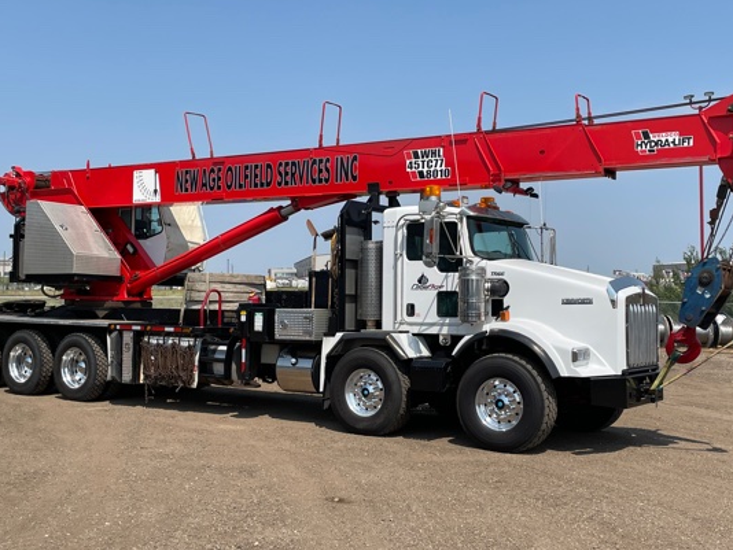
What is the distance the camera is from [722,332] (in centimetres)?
988

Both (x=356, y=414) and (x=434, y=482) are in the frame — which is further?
(x=356, y=414)

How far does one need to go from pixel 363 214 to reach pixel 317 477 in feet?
13.9

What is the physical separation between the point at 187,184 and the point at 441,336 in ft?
17.7

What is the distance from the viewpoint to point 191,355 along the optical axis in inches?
495

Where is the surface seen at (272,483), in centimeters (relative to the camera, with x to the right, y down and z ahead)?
(-87, 193, 782)

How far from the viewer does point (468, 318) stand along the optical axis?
32.2 feet

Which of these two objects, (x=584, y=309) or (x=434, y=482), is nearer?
(x=434, y=482)

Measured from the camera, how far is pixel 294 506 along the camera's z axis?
700 centimetres

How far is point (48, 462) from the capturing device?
28.4 feet

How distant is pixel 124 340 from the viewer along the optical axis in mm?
13234

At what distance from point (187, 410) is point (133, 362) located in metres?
1.16

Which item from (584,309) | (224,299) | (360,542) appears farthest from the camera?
(224,299)

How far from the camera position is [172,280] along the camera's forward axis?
14769 mm

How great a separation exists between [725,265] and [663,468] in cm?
239

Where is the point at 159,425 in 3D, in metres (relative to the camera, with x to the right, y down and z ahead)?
(-2.73, 1.99, 11.19)

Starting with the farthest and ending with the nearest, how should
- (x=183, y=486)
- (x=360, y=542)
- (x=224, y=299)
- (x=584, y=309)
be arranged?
(x=224, y=299)
(x=584, y=309)
(x=183, y=486)
(x=360, y=542)

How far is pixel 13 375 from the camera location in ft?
47.2

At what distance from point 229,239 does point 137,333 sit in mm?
2048

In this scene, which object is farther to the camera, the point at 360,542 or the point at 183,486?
the point at 183,486

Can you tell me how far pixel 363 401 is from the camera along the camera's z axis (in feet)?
34.7

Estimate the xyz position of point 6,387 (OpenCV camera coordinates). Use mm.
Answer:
(-6454, 2016, 15182)

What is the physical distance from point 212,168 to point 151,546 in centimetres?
818
